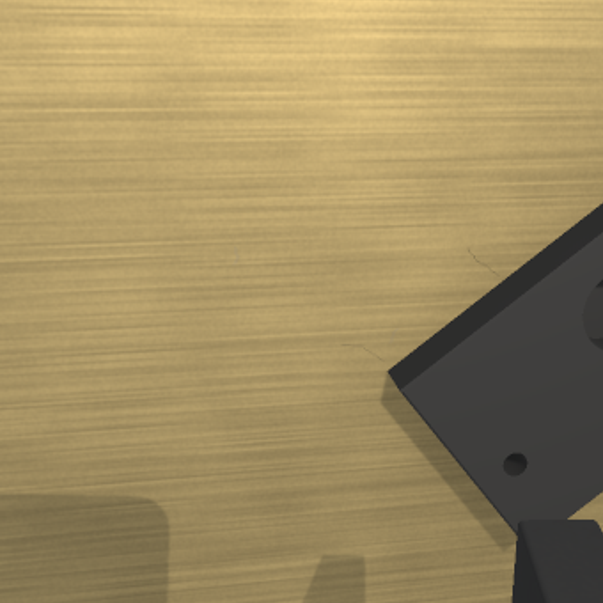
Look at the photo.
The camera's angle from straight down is 17 degrees.
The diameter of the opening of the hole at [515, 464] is 5mm.
